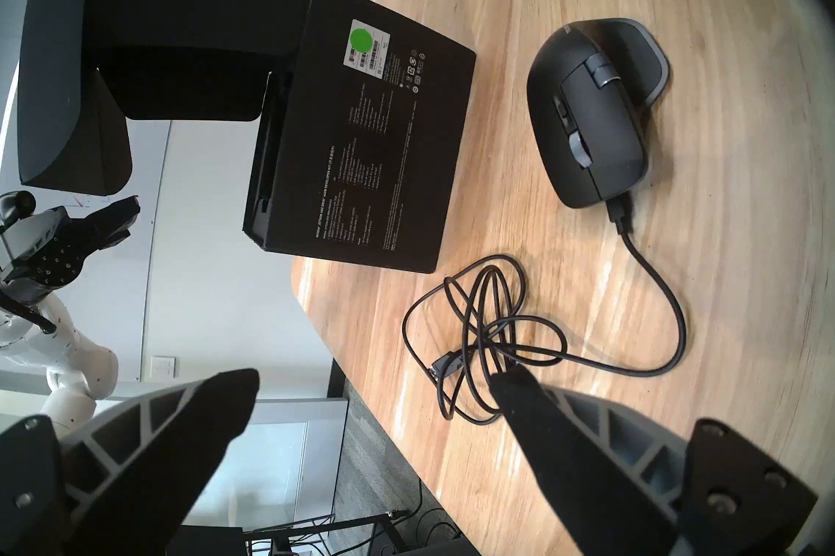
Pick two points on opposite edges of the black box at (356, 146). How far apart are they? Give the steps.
True span: about 20.7 cm
Endpoints: (335, 259), (384, 7)
Span in pixels = sqrt((384 - 335)^2 + (259 - 7)^2) = 257 px
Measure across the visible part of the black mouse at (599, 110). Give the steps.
True span: about 6.5 cm
Endpoints: (531, 122), (650, 103)
Span in pixels = sqrt((650 - 531)^2 + (122 - 103)^2) = 121 px
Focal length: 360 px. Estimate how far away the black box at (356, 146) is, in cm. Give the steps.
Distance = focal length * true span / span in pixels = 360 * 20.7 / 257 = 29.0 cm
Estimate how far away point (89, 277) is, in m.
1.702
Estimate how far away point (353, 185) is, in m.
0.281
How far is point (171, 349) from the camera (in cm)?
192.6
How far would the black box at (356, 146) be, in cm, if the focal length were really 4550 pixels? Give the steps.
Distance = focal length * true span / span in pixels = 4550 * 20.7 / 257 = 366.5 cm
